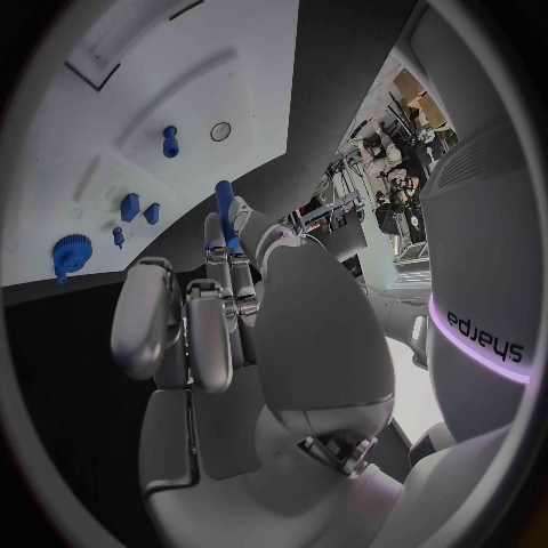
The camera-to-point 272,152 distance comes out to 21.3 cm.
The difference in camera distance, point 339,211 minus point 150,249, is 116.4 cm.
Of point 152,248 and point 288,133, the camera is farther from point 152,248.
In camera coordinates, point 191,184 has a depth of 18.3 cm.
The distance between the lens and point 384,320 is 33.5 cm.
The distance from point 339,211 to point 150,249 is 158.6 cm.
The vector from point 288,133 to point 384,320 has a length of 40.9 cm.
